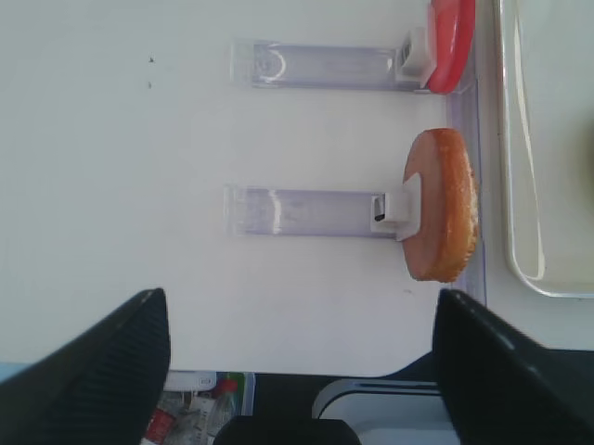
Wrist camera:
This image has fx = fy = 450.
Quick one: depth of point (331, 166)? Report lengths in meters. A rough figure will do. Roughly 0.34 m
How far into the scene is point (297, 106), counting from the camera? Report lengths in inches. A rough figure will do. Roughly 14 in
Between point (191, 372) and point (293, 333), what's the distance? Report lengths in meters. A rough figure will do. Roughly 0.08 m
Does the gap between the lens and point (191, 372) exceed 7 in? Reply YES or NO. YES
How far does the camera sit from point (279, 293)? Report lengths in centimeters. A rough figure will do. Roughly 32 cm
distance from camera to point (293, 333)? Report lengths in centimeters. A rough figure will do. Roughly 32 cm
